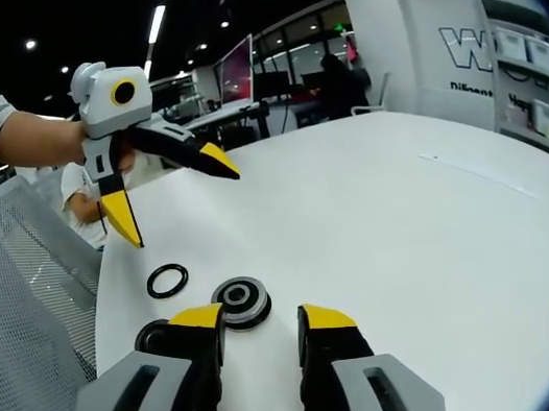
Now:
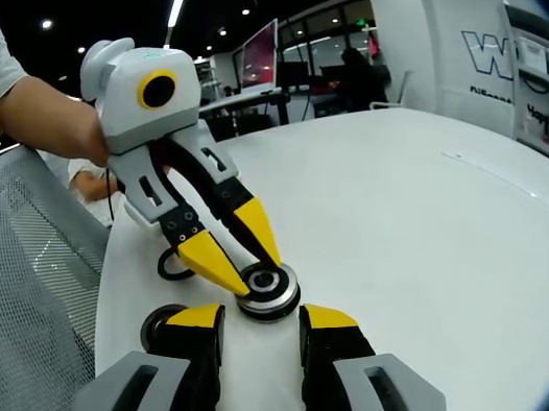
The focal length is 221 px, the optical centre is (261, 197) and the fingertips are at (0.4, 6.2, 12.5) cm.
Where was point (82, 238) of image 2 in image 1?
[76, 260]
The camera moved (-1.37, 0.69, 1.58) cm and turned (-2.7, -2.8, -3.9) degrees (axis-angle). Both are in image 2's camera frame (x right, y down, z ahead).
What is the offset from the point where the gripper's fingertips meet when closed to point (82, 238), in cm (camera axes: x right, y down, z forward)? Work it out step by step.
In image 1: (76, 260)
Lens distortion: too large to triangulate
Depth by eye ≈ 21.4 cm
Right of the camera ≈ -23.1 cm
Down from the camera ≈ 5.3 cm
Offset = (right, down, depth) − fingertips = (-23.1, 5.3, 21.4) − (0.4, 6.2, 12.5) = (-23.5, -0.9, 8.9) cm
If I closed now, would that point be between the fingertips? no
